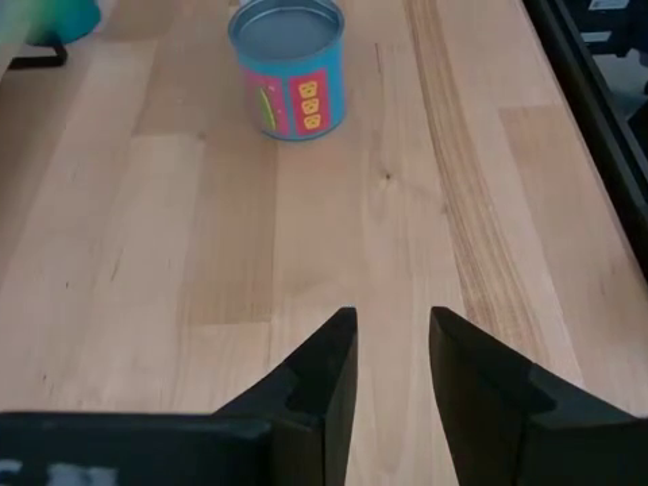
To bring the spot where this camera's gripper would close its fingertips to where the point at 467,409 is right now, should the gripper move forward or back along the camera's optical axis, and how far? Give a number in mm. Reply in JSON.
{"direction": "back", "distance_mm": 31}

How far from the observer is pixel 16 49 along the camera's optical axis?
0.281 m

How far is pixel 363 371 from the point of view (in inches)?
7.89

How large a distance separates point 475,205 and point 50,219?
241 mm

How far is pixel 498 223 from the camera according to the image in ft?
0.775

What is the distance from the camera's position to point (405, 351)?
205 mm

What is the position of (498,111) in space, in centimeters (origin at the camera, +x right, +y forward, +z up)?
(11.4, 27.8, 8.6)

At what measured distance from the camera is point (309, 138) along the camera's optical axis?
0.893ft

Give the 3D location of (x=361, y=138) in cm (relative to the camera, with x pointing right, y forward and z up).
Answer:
(2.3, 27.3, 6.5)

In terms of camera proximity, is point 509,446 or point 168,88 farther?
point 168,88

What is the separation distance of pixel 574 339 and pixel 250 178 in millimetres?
194

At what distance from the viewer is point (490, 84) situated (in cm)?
29.1

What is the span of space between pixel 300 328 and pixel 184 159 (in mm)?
132

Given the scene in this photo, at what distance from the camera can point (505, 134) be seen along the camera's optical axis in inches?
10.52

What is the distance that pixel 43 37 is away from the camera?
12.58 inches

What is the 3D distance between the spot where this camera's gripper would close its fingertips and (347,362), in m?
0.033

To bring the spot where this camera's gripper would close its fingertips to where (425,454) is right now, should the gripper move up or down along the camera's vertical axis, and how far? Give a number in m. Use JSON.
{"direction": "down", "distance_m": 0.070}

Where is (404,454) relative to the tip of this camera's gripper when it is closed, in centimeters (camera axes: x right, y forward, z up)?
(1.7, 7.4, -7.0)

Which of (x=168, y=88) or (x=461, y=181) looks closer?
(x=461, y=181)

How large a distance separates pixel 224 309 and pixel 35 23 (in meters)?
0.249

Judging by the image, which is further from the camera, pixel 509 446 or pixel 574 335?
pixel 574 335

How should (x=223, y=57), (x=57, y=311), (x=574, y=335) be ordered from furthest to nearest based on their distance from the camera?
(x=223, y=57)
(x=57, y=311)
(x=574, y=335)

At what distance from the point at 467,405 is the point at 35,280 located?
237 mm

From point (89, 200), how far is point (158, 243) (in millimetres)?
55

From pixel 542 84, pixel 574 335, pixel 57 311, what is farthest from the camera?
pixel 542 84

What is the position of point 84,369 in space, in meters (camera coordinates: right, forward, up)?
(-0.111, 0.209, -0.059)

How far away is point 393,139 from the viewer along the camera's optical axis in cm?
27.0
